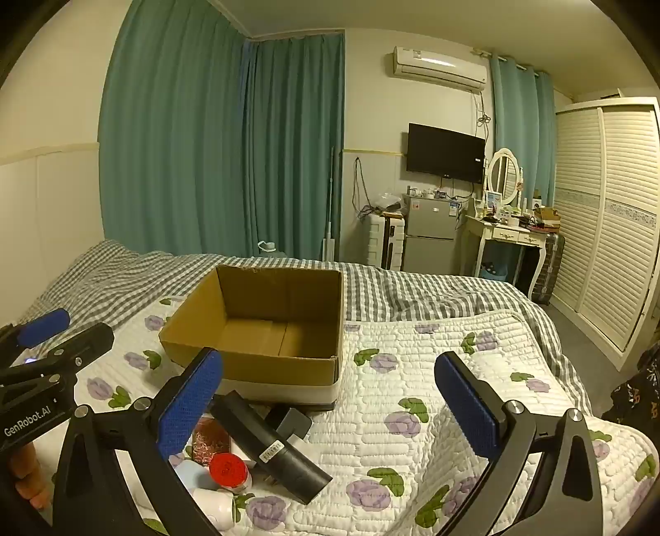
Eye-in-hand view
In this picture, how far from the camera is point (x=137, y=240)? 105.0 centimeters
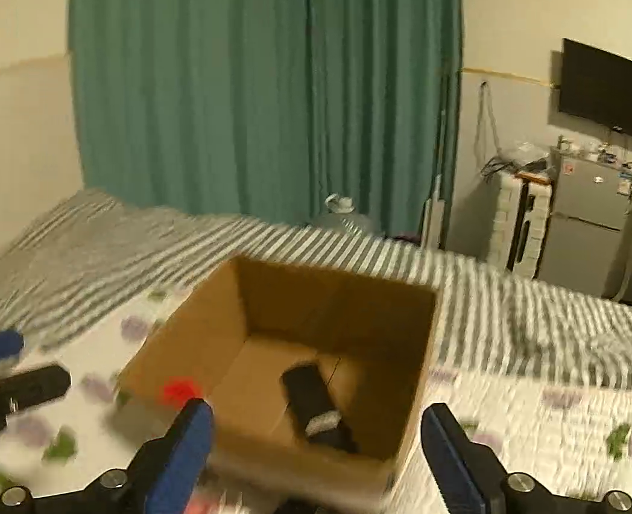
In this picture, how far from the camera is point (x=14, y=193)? 72.1 centimeters
